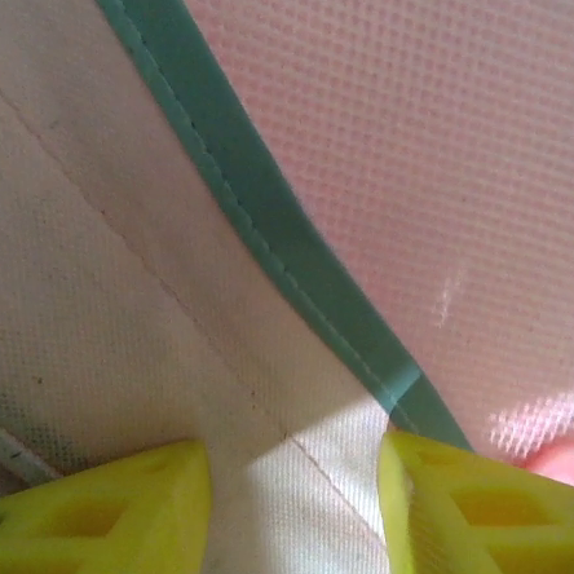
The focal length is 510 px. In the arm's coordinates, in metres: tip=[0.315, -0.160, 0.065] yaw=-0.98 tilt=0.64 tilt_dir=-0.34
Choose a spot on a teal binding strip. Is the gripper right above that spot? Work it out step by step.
Teal binding strip: at (255, 207)
Where the gripper would land: (288, 455)
Error right in the picture ≈ -0.008 m
Error up in the picture ≈ 0.045 m
Picture right, in the arm's axes = (cos(yaw), sin(yaw)) = (cos(-0.98), sin(-0.98)) = (0.557, -0.830)
Picture up, in the arm's axes = (-sin(yaw), cos(yaw)) = (0.830, 0.557)
Move = error right × picture right + error up × picture up = -0.008 × (0.557, -0.830) + 0.045 × (0.830, 0.557) = (0.033, 0.032) m
Target = tip + move = (0.315, -0.160) + (0.033, 0.032) = (0.348, -0.128) m
Length of the move = √(0.033² + 0.032²) = 0.046 m
Lined up (within 0.02 m)? 0.046 ≥ 0.02, so no
